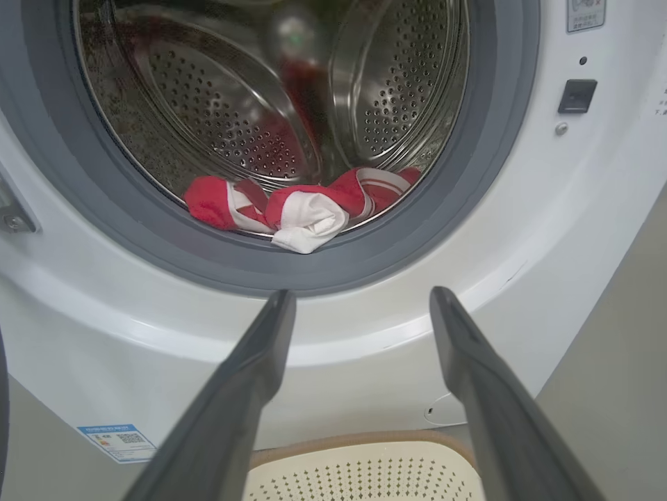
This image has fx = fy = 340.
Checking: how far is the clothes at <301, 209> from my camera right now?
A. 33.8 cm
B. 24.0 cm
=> A
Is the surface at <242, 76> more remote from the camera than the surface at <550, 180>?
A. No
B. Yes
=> B
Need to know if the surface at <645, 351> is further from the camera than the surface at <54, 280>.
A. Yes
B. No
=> A
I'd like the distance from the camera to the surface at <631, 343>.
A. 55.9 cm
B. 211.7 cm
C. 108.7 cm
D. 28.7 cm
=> A
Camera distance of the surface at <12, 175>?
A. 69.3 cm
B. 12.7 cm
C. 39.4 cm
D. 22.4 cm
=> D
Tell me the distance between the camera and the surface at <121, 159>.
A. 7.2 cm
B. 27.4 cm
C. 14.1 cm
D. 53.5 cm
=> B
